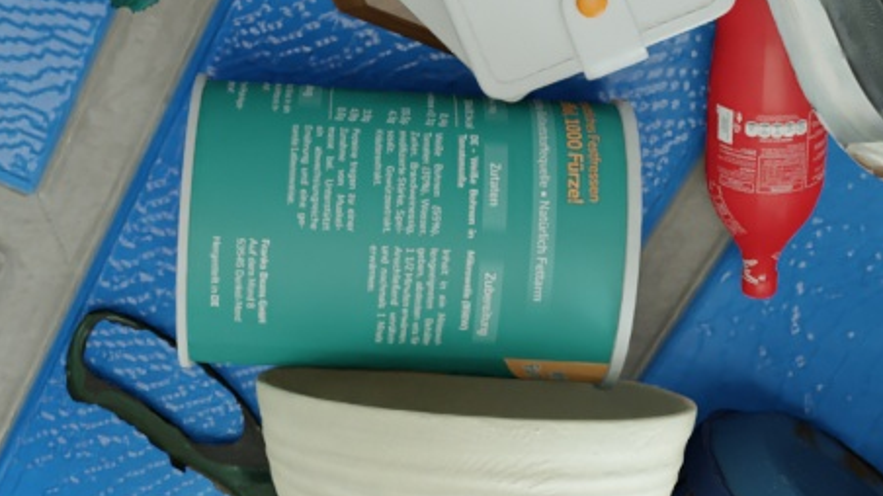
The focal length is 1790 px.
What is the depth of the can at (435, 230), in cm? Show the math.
Edges: (181, 218), (640, 241)
True size ≈ 15.6 cm
Size in pixels = √((640 - 181)² + (241 - 218)²) = 460 px
Distance = focal length · true size / size in pixels = 1790 · 15.6 / 460 = 60.7 cm
